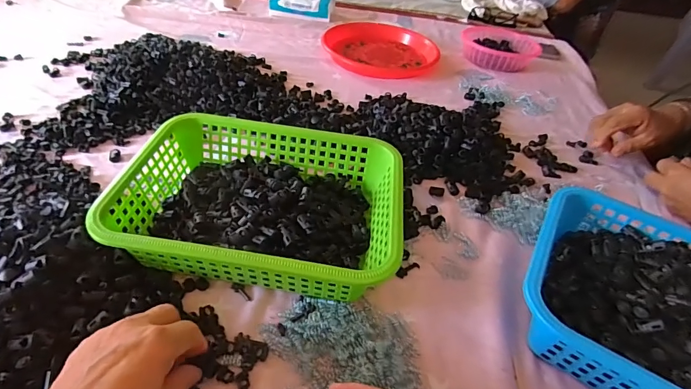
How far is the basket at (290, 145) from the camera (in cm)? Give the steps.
Endpoints: (87, 211), (403, 257)
Physical span ≈ 36.2 cm
Span in the image = √((403 − 87)² + (257 − 211)²) = 319 px
Focal length ≈ 400 px
Distance = focal length × physical span ÷ span in the image = 400 × 36.2 ÷ 319 = 45.4 cm
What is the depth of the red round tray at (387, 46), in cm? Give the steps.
Endpoints: (320, 42), (440, 56)
Physical span ≈ 27.0 cm
Span in the image = √((440 − 320)² + (56 − 42)²) = 121 px
Distance = focal length × physical span ÷ span in the image = 400 × 27.0 ÷ 121 = 89.3 cm
